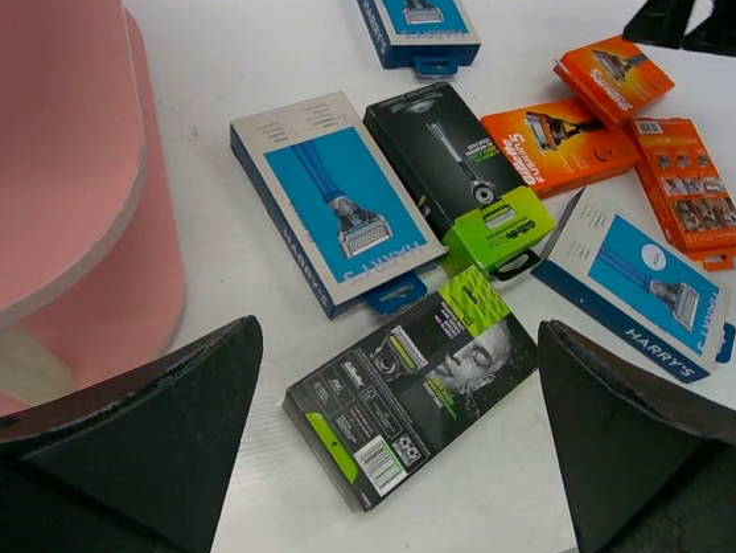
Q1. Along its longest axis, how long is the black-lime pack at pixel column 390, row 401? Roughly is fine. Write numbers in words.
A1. Eighteen centimetres

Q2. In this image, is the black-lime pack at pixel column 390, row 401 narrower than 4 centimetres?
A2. No

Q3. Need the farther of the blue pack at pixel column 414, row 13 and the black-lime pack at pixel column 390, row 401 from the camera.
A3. The blue pack

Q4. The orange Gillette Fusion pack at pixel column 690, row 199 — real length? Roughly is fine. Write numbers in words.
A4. Twenty centimetres

